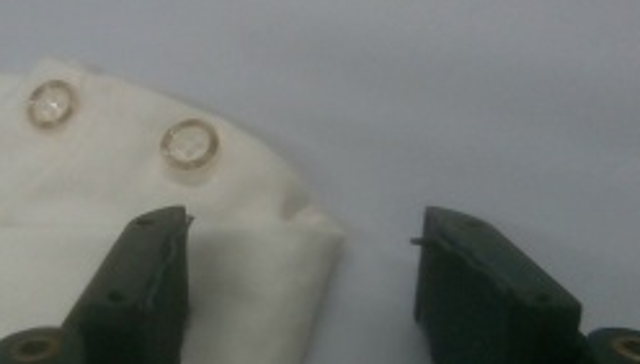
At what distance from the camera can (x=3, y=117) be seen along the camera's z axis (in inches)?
5.43

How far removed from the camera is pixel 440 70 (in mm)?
146

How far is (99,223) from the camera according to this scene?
4.67 inches

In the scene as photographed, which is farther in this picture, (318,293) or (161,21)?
(161,21)

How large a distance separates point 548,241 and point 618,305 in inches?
0.68

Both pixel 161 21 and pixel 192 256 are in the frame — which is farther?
pixel 161 21

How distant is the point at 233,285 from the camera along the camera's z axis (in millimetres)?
102

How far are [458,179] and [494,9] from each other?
0.054 meters

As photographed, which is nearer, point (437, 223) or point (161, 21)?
point (437, 223)

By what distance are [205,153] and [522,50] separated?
0.276 feet

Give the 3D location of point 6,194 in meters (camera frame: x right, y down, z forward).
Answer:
(-0.074, 0.003, 0.124)

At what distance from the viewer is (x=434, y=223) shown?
3.80 inches

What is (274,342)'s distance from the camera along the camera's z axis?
0.097 meters

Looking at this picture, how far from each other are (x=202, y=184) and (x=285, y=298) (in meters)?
0.032

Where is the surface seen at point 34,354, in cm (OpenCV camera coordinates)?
(-3.5, 2.1, 6.3)

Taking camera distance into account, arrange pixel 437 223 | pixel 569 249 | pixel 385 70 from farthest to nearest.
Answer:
pixel 385 70 > pixel 569 249 > pixel 437 223

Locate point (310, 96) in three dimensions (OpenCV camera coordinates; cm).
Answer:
(-0.3, -2.1, 14.2)

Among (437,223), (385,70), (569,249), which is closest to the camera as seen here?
(437,223)

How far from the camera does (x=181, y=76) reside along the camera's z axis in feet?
0.483

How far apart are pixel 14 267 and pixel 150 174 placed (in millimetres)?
36

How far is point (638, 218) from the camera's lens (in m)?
0.123

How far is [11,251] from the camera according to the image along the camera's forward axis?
0.377ft

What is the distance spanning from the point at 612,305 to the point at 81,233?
109 mm
